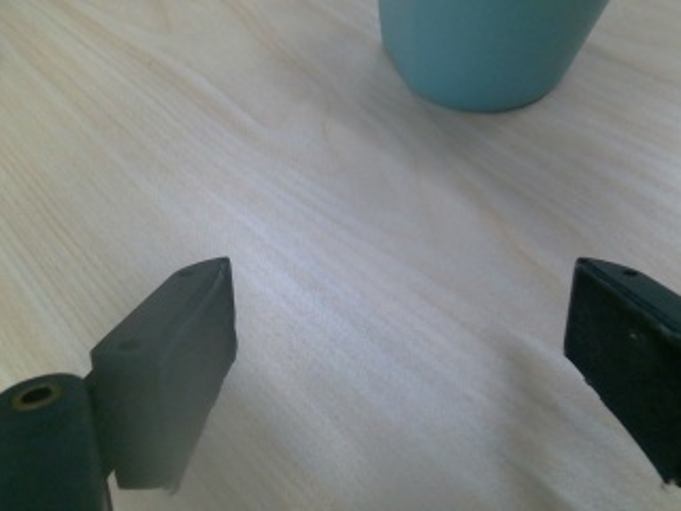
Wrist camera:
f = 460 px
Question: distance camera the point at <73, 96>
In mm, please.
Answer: Depth: 178 millimeters.

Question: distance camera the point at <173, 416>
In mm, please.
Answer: Depth: 69 millimeters.

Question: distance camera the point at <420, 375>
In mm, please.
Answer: Depth: 118 millimeters.

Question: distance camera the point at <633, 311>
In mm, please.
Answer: Depth: 74 millimeters.

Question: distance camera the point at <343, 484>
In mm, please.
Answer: Depth: 107 millimeters.

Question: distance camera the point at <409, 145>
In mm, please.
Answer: Depth: 156 millimeters.

